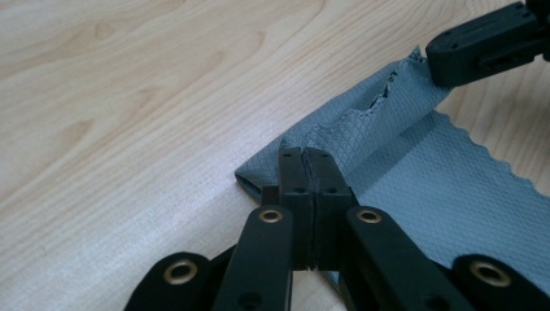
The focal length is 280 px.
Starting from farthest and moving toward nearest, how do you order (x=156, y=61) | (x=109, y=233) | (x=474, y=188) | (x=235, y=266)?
(x=156, y=61) → (x=474, y=188) → (x=109, y=233) → (x=235, y=266)

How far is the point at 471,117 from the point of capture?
0.174m

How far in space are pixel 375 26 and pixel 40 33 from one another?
218 mm

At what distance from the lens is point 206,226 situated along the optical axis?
123 mm

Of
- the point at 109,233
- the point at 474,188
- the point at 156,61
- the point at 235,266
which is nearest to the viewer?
the point at 235,266

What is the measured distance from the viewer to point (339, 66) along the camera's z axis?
0.182 meters

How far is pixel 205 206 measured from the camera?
12.8 cm

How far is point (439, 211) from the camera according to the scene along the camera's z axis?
0.129 metres

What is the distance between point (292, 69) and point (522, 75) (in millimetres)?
167

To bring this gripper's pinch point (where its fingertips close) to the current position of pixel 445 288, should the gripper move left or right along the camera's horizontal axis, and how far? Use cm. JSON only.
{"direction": "right", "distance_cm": 1.9}

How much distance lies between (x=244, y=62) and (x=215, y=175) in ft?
0.255

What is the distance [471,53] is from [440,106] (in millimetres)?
52

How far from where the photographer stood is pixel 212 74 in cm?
16.6

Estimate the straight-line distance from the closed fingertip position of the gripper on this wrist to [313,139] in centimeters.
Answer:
1.5

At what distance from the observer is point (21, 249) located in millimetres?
111

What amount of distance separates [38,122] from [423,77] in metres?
0.191

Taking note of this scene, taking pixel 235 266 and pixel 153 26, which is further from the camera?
pixel 153 26

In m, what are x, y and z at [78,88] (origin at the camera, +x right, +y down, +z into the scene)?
(-0.106, -0.036, 0.150)

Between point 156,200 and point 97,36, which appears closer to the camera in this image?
point 156,200

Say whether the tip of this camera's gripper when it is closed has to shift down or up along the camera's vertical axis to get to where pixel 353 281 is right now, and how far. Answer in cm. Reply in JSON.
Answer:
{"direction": "down", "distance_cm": 2.3}

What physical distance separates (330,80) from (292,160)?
0.096 metres

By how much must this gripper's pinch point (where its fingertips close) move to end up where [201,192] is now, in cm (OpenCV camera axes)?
(-4.4, 1.0, 1.7)

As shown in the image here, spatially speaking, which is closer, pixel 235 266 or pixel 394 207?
pixel 235 266

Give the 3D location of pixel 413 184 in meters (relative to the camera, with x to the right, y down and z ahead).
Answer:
(0.067, 0.014, 0.137)

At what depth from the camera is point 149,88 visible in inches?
6.13

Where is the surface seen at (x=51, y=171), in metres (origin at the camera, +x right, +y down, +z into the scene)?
(-0.102, 0.007, 0.127)

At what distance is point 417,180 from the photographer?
0.139m
